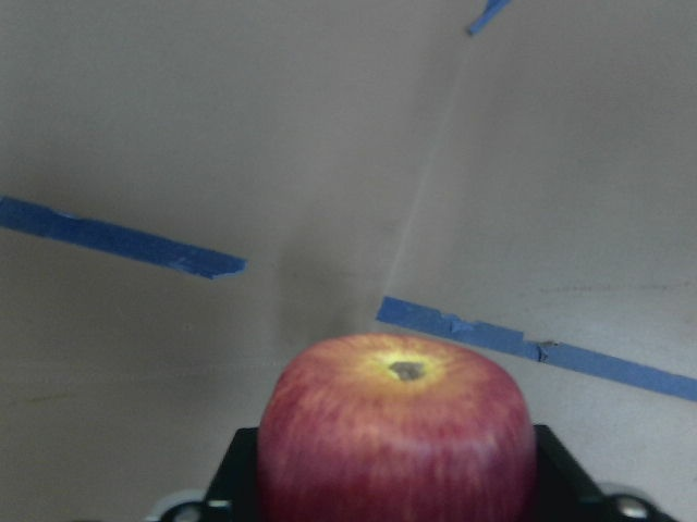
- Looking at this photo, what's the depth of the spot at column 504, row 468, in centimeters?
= 13.9
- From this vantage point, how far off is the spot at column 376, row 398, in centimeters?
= 15.0
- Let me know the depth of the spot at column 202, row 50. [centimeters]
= 15.8
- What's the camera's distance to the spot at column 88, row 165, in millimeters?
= 161
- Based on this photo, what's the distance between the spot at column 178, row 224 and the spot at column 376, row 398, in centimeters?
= 8.7
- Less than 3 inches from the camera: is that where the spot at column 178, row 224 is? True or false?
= false
